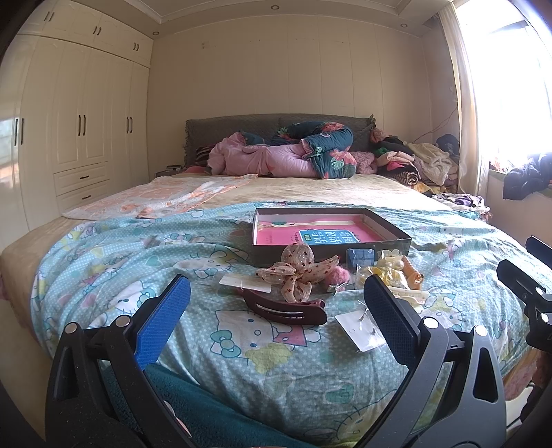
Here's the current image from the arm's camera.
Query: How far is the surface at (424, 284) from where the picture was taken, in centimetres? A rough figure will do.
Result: Around 27 centimetres.
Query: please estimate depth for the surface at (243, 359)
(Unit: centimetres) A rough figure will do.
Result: It's roughly 18 centimetres from the lens.
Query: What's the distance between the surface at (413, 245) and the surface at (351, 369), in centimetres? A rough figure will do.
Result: 35 centimetres or so.
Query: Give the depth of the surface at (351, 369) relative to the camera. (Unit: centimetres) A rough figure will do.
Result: Estimated at 16 centimetres.
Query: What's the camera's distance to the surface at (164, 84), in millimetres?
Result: Roughly 2212 millimetres.
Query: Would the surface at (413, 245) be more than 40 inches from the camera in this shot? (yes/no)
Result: no
